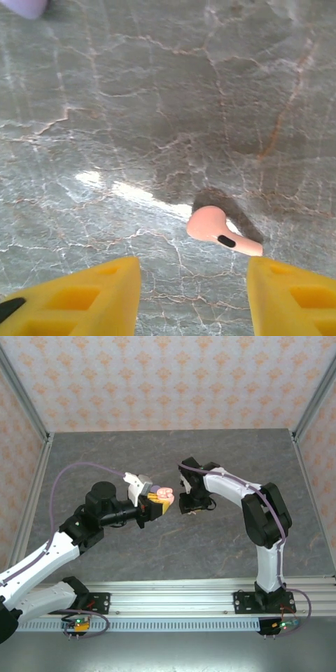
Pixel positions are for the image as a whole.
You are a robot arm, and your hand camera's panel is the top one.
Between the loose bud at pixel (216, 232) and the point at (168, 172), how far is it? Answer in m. My estimate is 0.030 m.
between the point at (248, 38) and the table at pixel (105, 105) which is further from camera The table at pixel (105, 105) is deeper.
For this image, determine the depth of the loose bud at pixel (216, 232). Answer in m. It's about 0.103 m away.
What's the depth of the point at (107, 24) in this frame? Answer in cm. Estimated at 9.5 cm.
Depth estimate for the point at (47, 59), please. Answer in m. 0.105 m or so.
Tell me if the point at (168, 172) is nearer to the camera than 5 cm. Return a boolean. false
